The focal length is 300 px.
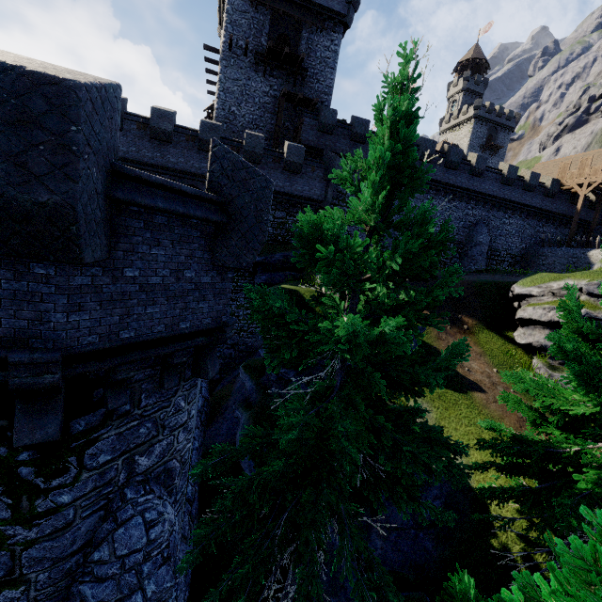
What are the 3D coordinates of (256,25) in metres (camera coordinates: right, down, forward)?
(-3.64, -22.41, 24.52)

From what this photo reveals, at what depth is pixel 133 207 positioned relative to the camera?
4.34 meters

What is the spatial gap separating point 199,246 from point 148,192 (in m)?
1.34

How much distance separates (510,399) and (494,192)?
30.0 m

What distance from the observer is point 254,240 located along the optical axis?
19.5 feet

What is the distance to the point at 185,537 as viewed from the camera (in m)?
9.91

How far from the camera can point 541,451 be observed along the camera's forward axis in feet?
21.6

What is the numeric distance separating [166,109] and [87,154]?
2074 cm

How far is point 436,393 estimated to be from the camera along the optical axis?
1295 centimetres

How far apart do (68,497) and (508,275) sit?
31.4 metres

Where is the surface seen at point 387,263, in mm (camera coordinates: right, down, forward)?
(1580, -682, 5527)

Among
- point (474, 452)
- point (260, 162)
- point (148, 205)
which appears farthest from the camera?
point (260, 162)

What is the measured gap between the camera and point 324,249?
4965mm

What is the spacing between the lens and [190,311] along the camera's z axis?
5672 mm

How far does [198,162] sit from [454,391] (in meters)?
20.9

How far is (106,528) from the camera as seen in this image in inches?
217

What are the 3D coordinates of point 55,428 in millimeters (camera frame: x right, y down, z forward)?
(-3399, 1768, 4176)

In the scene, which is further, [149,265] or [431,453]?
[431,453]

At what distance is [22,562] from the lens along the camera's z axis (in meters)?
4.76

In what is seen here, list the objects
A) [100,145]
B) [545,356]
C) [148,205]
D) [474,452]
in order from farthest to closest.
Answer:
[545,356]
[474,452]
[148,205]
[100,145]

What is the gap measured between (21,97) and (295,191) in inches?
840

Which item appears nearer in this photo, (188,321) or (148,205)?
(148,205)

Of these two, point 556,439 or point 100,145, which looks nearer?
point 100,145
